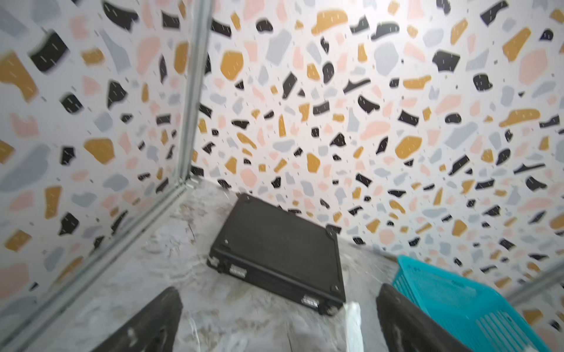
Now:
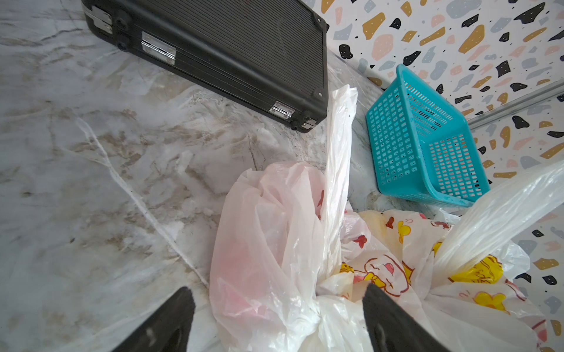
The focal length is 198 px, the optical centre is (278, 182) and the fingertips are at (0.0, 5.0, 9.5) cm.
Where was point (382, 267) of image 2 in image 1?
out of view
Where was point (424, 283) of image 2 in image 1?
out of view
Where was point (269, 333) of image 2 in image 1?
out of view
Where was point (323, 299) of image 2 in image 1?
out of view
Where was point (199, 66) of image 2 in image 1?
[257, 277]
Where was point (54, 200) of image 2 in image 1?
out of view
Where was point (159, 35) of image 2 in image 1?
[239, 265]
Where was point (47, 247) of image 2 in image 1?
out of view
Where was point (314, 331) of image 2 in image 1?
out of view
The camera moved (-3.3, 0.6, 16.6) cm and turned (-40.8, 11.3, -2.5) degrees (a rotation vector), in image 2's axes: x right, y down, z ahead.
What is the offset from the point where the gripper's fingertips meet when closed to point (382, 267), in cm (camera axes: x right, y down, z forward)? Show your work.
Match in image 1: out of view, so can't triangulate
Depth ≈ 19.4 cm
Right of the camera ≈ 10.2 cm
Down from the camera ≈ 7.7 cm
From the fingertips = (right, down, depth) − fingertips = (10.2, 7.7, 19.4) − (0.0, 5.0, 9.5) = (10.2, 2.7, 9.9) cm
Would closing now pinch that exact spot? no
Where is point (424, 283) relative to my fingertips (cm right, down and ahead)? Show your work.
Match in image 1: out of view, so can't triangulate
Depth ≈ 20.0 cm
Right of the camera ≈ 14.8 cm
Down from the camera ≈ 9.5 cm
From the fingertips = (right, down, depth) − fingertips = (14.8, 9.5, 20.0) − (0.0, 5.0, 9.5) = (14.8, 4.5, 10.5) cm
Would closing now pinch that exact spot? no
